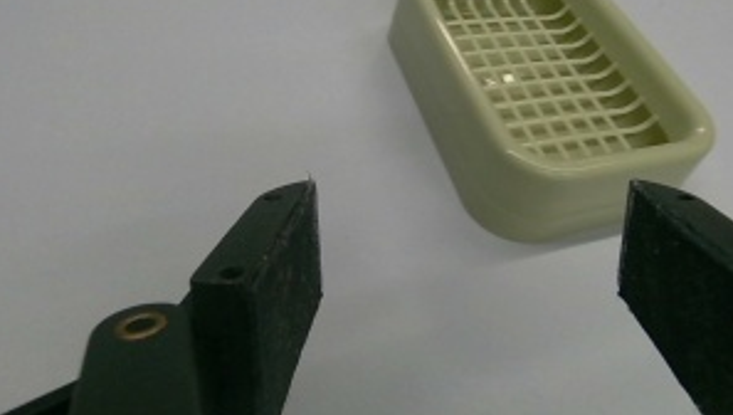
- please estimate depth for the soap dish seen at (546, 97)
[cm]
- I'd estimate 19 cm.
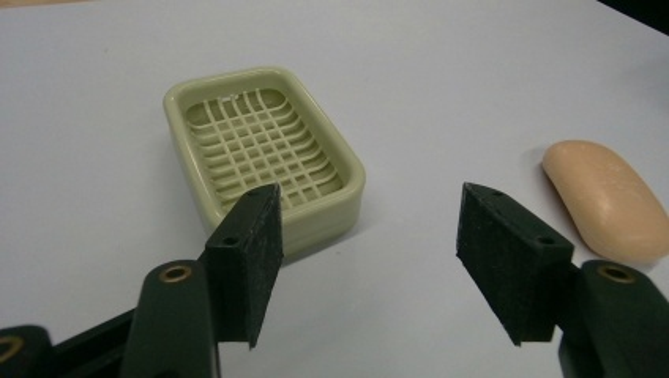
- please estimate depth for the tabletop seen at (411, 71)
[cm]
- I'd estimate 30 cm.
